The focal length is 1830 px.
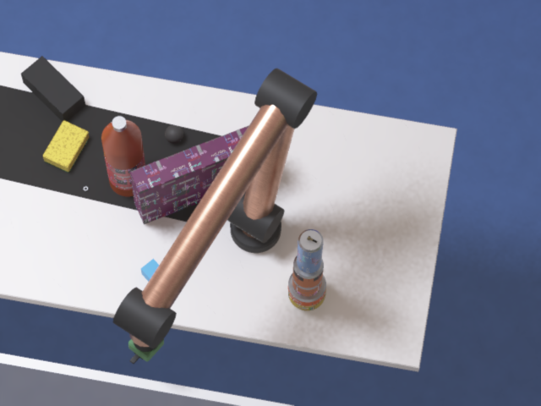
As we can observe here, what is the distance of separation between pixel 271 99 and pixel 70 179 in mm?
708

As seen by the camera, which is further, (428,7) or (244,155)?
(428,7)

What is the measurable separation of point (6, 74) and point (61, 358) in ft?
3.198

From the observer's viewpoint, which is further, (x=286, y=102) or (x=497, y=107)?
(x=497, y=107)

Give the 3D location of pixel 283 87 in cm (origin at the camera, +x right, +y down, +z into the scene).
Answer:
(2.7, -23.5, 371.8)

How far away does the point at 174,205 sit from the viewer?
13.653 ft

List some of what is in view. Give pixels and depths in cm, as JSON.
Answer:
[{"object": "sponge", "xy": [66, 146], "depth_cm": 422.4}]

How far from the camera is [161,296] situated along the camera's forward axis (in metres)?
3.708

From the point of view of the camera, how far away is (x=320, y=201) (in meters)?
4.215

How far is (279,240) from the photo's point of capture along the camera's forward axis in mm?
4178

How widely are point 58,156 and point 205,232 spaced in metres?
0.636

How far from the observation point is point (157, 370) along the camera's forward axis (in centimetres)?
496.7

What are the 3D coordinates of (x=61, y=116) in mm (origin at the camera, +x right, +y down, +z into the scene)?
(-488, -202, 4258)

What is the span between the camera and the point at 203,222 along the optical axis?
3714 mm

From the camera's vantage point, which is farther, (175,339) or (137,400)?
(175,339)

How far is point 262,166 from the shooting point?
3.902 metres

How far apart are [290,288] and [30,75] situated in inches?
31.79

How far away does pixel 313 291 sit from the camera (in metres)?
4.024
